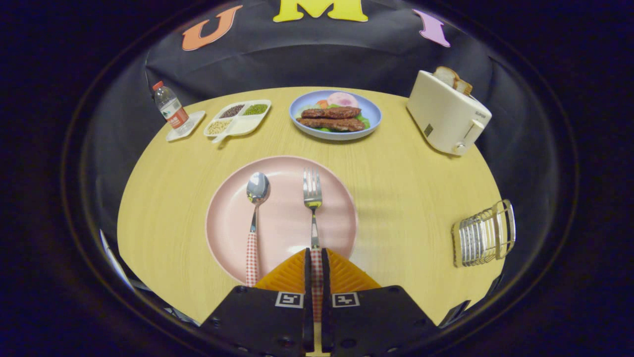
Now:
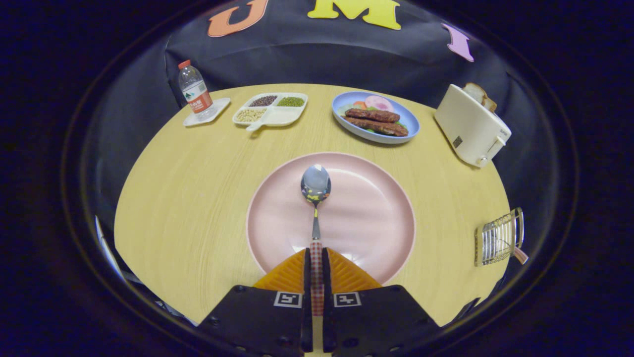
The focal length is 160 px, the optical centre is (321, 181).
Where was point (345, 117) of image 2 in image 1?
[301, 119]
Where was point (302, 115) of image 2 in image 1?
[263, 121]
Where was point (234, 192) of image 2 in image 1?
[203, 197]
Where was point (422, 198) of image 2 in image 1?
[379, 194]
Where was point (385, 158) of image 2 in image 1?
[340, 155]
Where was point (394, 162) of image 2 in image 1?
[349, 158]
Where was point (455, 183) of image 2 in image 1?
[426, 175]
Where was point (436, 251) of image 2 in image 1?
[396, 250]
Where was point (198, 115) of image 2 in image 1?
[177, 130]
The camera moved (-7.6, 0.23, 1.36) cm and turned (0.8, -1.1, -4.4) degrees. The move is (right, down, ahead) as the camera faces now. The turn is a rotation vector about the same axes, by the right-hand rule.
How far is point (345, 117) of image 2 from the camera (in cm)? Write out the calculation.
Match in image 1: (301, 119)
Lens distortion: too large to triangulate
Estimated depth ≈ 30.0 cm
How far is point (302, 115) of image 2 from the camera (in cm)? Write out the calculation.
Match in image 1: (263, 121)
Lens distortion: too large to triangulate
Estimated depth ≈ 33.8 cm
